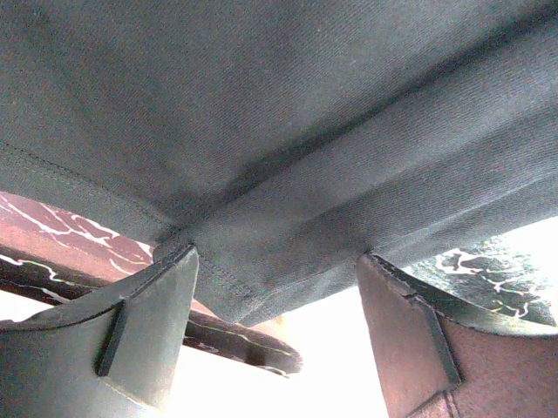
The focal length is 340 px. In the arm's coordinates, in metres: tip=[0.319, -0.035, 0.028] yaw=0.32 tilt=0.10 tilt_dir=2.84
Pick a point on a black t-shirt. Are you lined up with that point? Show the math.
Black t-shirt: pixel (288, 131)
Where the gripper would land: (276, 247)
Error right in the picture: about 0.003 m
Error up in the picture: about 0.057 m
Picture right, in the arm's axes = (cos(yaw), sin(yaw)) = (cos(0.32), sin(0.32)) = (0.949, 0.315)
Picture up, in the arm's axes = (-sin(yaw), cos(yaw)) = (-0.315, 0.949)
Move = error right * picture right + error up * picture up = 0.003 * (0.949, 0.315) + 0.057 * (-0.315, 0.949) = (-0.015, 0.055) m
Target = tip + move = (0.319, -0.035) + (-0.015, 0.055) = (0.304, 0.020) m
Distance to move = sqrt((-0.015)^2 + 0.055^2) = 0.057 m
Lined up (within 0.02 m)? 0.057 >= 0.02, so no
